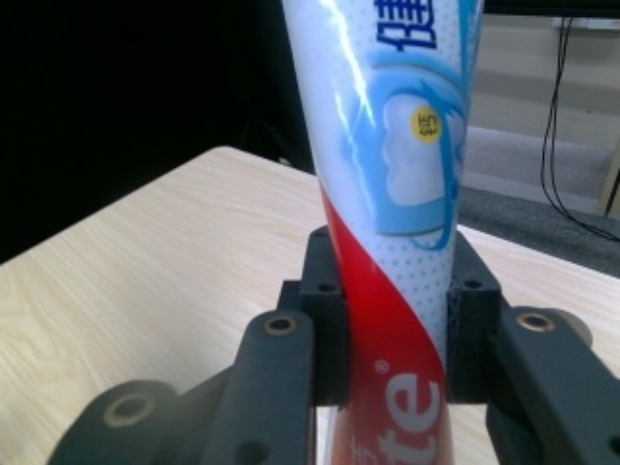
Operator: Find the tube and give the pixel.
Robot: (x=390, y=221)
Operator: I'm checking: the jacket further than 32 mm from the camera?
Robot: I'd need a view that shows the jacket, and this one doesn't.
